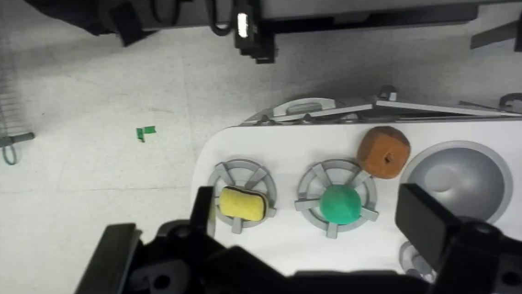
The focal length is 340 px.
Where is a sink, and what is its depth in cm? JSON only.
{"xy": [467, 181], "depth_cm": 55.8}
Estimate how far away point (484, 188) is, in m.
0.551
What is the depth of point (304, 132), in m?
0.601
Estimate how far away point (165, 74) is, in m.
1.153
